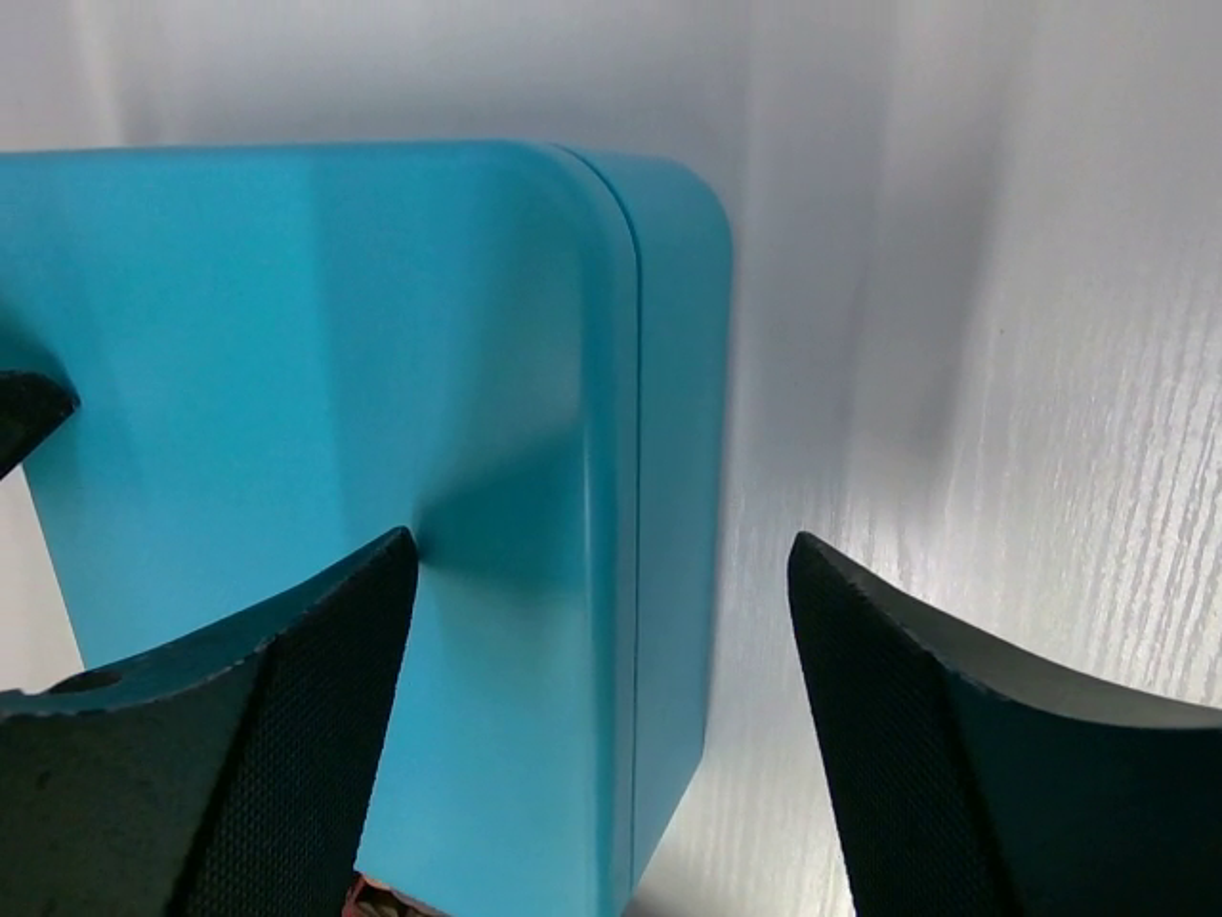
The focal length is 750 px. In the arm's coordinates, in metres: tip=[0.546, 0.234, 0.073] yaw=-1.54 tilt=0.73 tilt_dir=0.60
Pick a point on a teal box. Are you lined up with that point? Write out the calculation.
Teal box: pixel (319, 348)
Spot straight below the gripper: (599, 548)
Error right in the picture ≈ -0.052 m
Error up in the picture ≈ 0.039 m
Picture right, in the arm's axes = (cos(yaw), sin(yaw)) = (cos(-1.54), sin(-1.54)) = (0.031, -1.000)
Picture up, in the arm's axes = (-sin(yaw), cos(yaw)) = (1.000, 0.031)
Move = error right × picture right + error up × picture up = -0.052 × (0.031, -1.000) + 0.039 × (1.000, 0.031) = (0.037, 0.053) m
New position = tip + move = (0.546, 0.234) + (0.037, 0.053) = (0.583, 0.287) m
Distance to move = √(0.037² + 0.053²) = 0.065 m
Lined up (within 0.02 m)? 0.065 ≥ 0.02, so no
